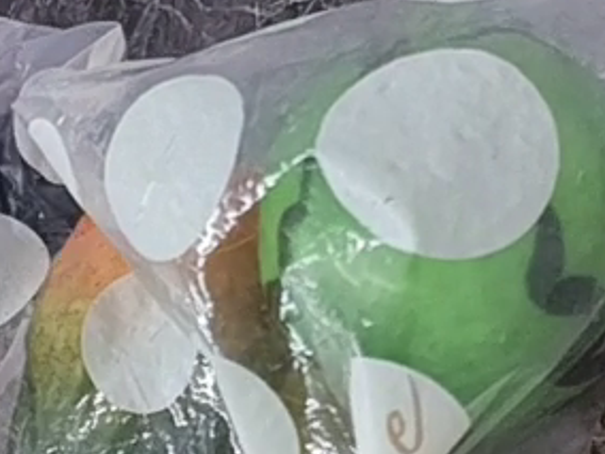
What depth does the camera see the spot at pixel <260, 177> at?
roughly 11.1 cm
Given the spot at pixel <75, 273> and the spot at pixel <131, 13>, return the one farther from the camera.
the spot at pixel <131, 13>
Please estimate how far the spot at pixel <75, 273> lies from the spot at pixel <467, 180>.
roughly 9.3 cm
